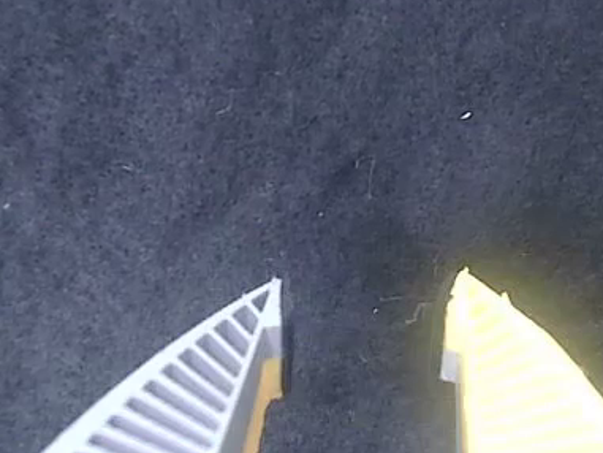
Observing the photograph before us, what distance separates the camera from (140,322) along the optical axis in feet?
0.512

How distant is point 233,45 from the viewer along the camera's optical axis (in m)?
0.147

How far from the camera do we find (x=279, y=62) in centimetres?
14.6

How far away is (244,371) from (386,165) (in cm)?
6.0

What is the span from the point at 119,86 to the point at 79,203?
0.084 ft

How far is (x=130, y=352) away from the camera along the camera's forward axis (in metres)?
0.157

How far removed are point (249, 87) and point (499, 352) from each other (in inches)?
2.88

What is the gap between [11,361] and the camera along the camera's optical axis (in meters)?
0.160

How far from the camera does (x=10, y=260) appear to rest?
15.7 cm

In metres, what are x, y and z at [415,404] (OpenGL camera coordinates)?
(0.024, -0.038, -0.153)

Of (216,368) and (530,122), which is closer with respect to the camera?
(216,368)

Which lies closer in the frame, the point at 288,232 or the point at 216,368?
the point at 216,368

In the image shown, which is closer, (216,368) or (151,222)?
(216,368)

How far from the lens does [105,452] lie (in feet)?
0.295

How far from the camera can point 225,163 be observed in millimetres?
150

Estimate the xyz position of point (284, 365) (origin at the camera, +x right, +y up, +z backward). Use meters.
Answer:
(-0.003, -0.023, -0.121)

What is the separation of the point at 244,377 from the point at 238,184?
0.186ft

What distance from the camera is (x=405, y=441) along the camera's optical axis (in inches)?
6.09

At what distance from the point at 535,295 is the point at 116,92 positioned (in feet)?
0.315

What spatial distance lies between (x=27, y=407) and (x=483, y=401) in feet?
0.341

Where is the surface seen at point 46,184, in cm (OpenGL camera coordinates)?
(-5.2, 0.9, -15.4)
